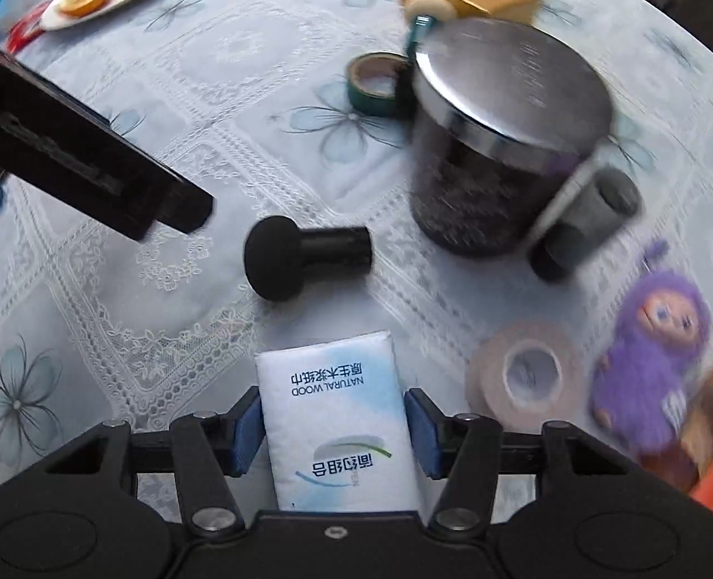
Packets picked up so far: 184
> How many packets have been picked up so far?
So far, 184 packets have been picked up.
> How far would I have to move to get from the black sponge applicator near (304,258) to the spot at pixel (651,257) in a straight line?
Approx. 20.9 centimetres
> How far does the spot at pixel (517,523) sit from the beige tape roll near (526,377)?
Approx. 13.3 centimetres
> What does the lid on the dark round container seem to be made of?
Shiny metal
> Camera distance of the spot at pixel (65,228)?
Approx. 21.7 centimetres
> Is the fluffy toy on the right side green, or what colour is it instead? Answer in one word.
Purple
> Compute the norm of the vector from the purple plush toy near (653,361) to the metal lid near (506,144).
Approx. 12.8 centimetres
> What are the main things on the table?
Tissue packet, round-headed applicator, lidded container, tape rolls, plush toy, plate
